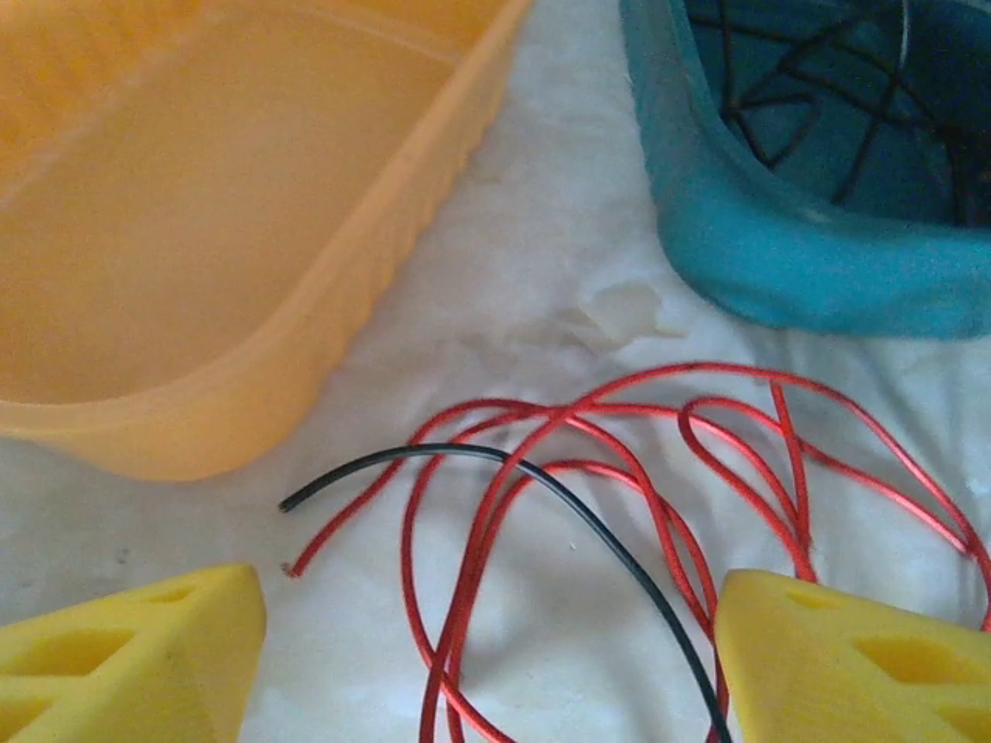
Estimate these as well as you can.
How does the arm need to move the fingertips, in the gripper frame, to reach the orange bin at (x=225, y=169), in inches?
left: 3.9 inches, up: 1.7 inches, forward: 6.5 inches

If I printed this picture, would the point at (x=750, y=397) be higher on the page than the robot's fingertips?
yes

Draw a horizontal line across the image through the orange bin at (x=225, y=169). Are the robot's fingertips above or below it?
below

